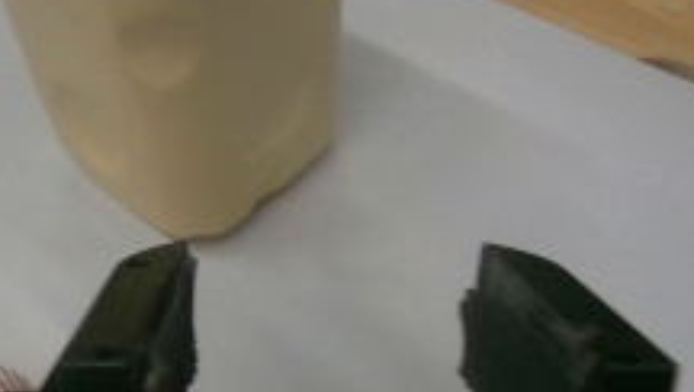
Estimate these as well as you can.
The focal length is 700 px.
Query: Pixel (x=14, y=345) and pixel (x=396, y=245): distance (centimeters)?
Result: About 12.8 centimeters
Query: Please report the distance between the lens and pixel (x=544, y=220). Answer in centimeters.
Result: About 24.7 centimeters
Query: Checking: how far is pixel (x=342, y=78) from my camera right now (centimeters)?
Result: About 29.2 centimeters
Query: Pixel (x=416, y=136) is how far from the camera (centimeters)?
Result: About 27.1 centimeters
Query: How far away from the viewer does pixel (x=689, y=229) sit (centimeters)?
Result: About 24.6 centimeters
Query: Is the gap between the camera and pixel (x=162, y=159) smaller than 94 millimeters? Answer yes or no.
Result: No
